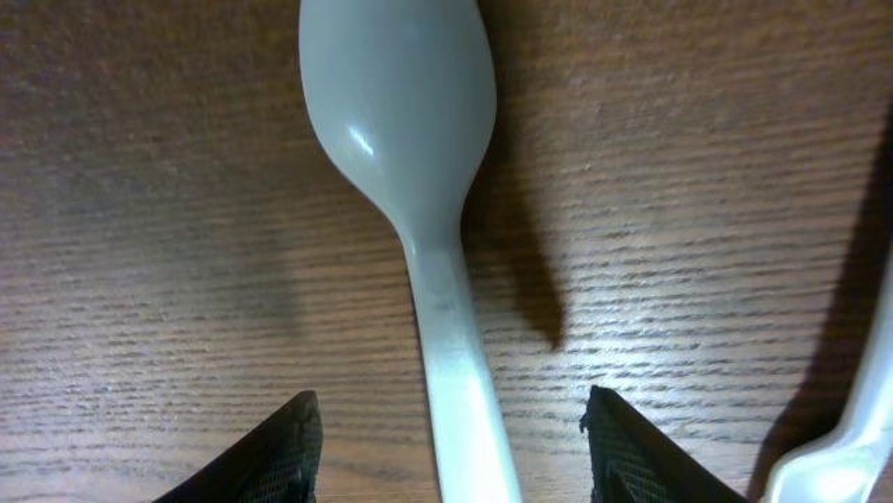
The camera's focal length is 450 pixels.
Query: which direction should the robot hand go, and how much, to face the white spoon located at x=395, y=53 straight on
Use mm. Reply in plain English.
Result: To line the gripper up with the white spoon located at x=395, y=53, it should move 7 mm left and 70 mm up.
